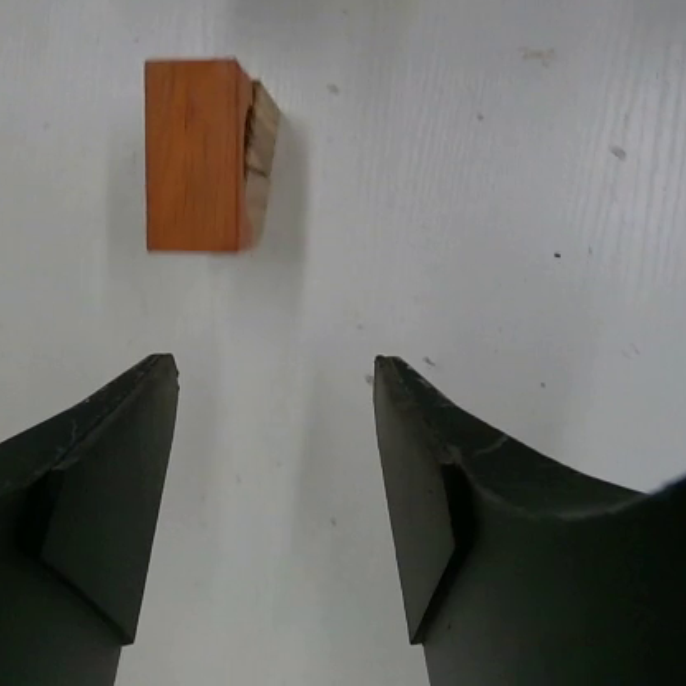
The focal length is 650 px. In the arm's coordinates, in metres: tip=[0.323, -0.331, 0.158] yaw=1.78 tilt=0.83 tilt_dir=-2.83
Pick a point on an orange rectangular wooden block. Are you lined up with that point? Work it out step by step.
Orange rectangular wooden block: pixel (211, 117)
Where the gripper would land if it went straight down: (319, 313)
Error right in the picture: about -0.025 m
Error up in the picture: about 0.069 m
Picture right, in the arm's axes = (cos(yaw), sin(yaw)) = (cos(1.78), sin(1.78)) = (-0.208, 0.978)
Picture up, in the arm's axes = (-sin(yaw), cos(yaw)) = (-0.978, -0.208)
Move = error right * picture right + error up * picture up = -0.025 * (-0.208, 0.978) + 0.069 * (-0.978, -0.208) = (-0.062, -0.039) m
Goal = tip + move = (0.323, -0.331) + (-0.062, -0.039) = (0.261, -0.370) m
Distance to move = sqrt((-0.062)^2 + (-0.039)^2) = 0.073 m
Lined up (within 0.02 m)? 0.073 >= 0.02, so no
